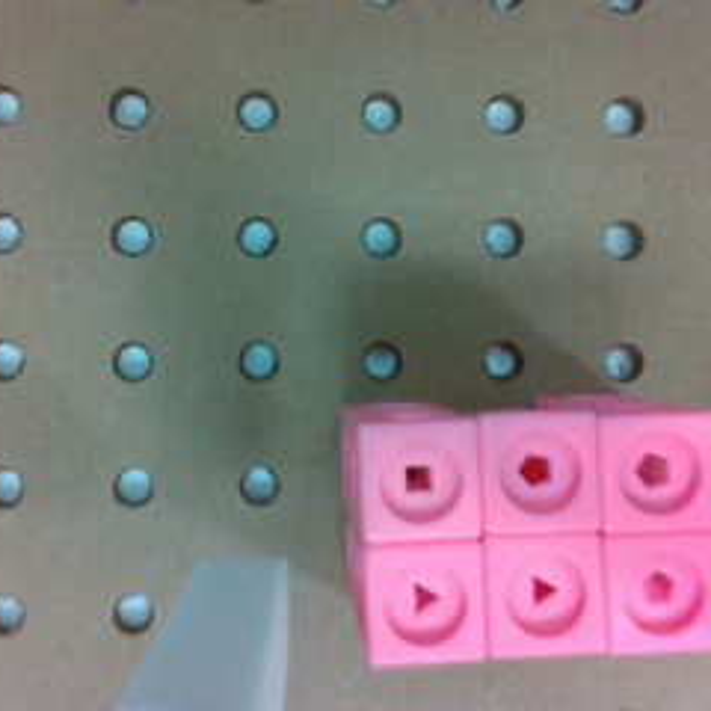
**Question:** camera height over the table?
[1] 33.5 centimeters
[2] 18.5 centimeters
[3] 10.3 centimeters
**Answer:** [2]

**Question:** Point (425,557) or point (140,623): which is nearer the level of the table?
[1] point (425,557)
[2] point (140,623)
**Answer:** [2]

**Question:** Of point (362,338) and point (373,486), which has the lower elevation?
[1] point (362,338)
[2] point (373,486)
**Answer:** [1]

